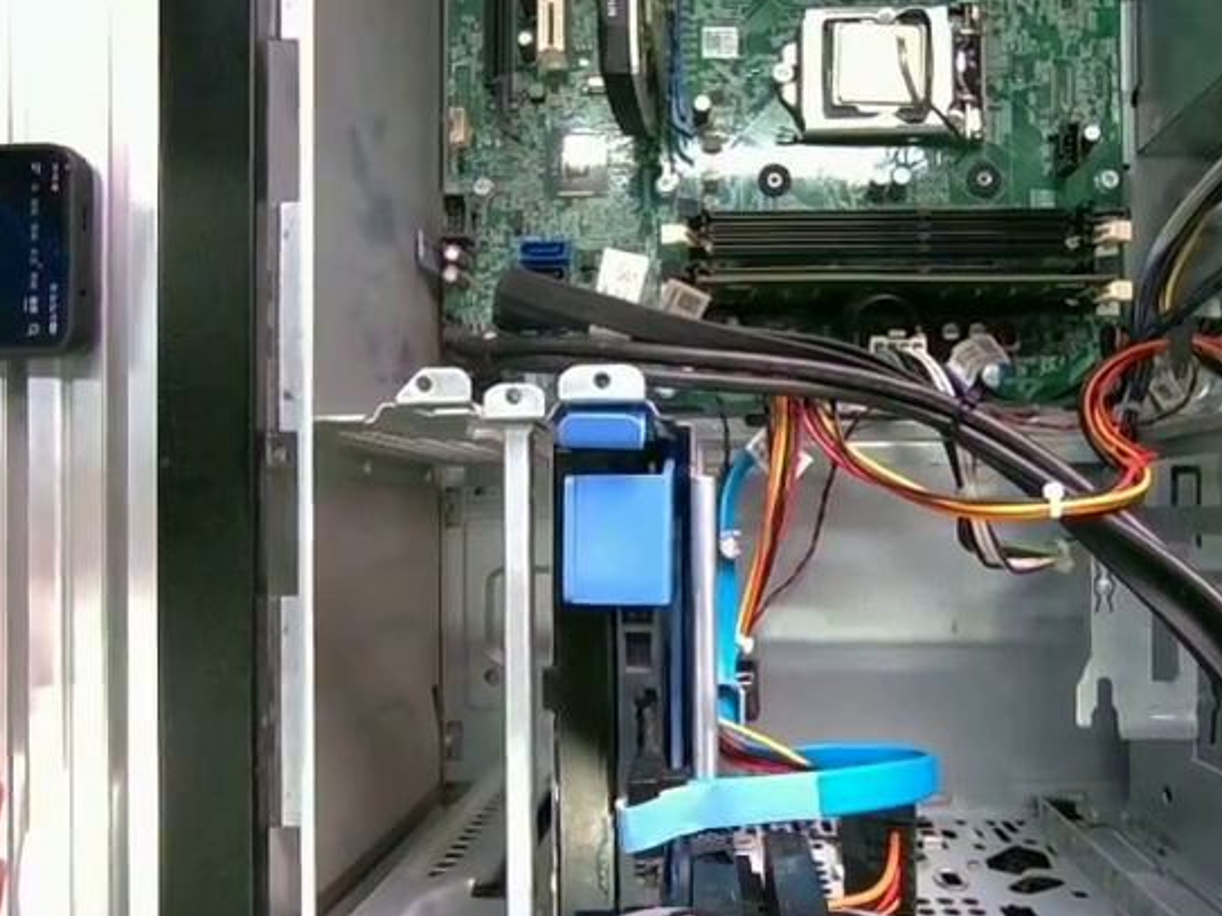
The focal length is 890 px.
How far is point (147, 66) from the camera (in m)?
0.34
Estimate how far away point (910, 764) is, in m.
0.17
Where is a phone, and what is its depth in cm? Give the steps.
Location: (34, 187)
Edge pixels: (38, 145), (38, 354)
Apparent size = 354 - 145 = 209 px
True size ≈ 7.8 cm
Depth = focal length × true size / apparent size = 890 × 7.8 / 209 = 33.2 cm
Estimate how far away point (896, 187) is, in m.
0.32
